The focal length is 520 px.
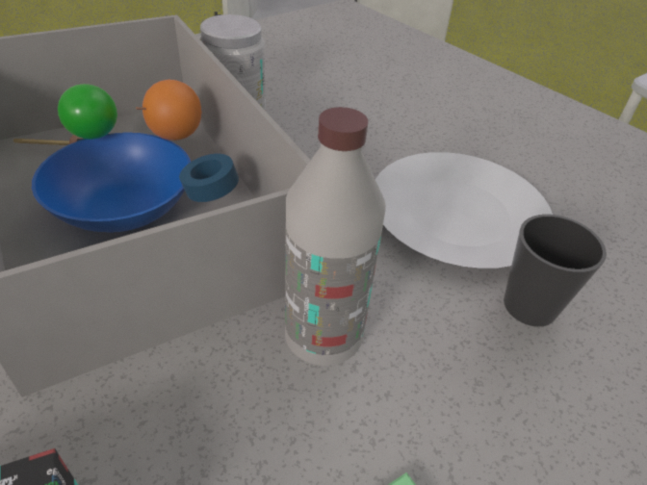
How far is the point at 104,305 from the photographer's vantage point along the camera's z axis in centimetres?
38.4

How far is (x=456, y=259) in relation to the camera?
1.689 ft

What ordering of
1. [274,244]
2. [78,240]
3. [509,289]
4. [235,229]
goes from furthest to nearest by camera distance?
[78,240] > [509,289] > [274,244] > [235,229]

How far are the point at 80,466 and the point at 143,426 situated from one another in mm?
46

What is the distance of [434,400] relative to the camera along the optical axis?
0.416m

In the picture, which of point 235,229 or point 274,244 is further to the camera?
point 274,244

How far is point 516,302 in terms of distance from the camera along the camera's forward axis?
0.469 m

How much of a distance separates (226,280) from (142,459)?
0.144m

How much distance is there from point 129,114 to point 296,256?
44.7 centimetres

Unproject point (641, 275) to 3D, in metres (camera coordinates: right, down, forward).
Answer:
(0.328, 0.034, 0.533)

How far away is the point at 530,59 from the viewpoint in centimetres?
259.2

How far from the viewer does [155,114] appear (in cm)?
54.7

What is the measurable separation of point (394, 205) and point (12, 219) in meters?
0.395

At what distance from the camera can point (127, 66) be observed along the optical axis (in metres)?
0.659

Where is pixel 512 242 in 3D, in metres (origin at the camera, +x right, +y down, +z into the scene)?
(0.199, -0.001, 0.546)

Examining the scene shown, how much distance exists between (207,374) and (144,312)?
0.070 meters

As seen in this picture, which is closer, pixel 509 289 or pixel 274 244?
pixel 274 244

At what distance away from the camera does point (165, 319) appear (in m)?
0.425

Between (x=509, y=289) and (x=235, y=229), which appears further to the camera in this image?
(x=509, y=289)

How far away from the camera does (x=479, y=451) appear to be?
387 millimetres

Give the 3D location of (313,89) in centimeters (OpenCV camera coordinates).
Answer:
(-1.5, -22.9, 78.7)

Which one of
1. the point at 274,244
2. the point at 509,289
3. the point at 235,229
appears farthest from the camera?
the point at 509,289

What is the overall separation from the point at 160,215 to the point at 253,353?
17.3 cm
